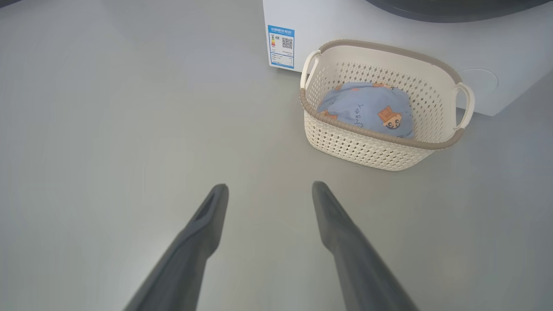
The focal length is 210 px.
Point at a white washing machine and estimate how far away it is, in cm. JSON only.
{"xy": [346, 21], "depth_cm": 41.4}
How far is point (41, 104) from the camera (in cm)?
59.9
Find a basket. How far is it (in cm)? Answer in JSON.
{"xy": [358, 147], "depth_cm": 38.7}
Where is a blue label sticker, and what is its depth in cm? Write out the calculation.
Pixel: (280, 46)
Edges: (268, 47), (293, 47)
Size in the image = 293 - 268 = 25 px
Real size ≈ 6.4 cm
Depth = focal length · real size / size in the image = 210 · 6.4 / 25 = 53.8 cm
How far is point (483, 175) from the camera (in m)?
0.430
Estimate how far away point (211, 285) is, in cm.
36.5
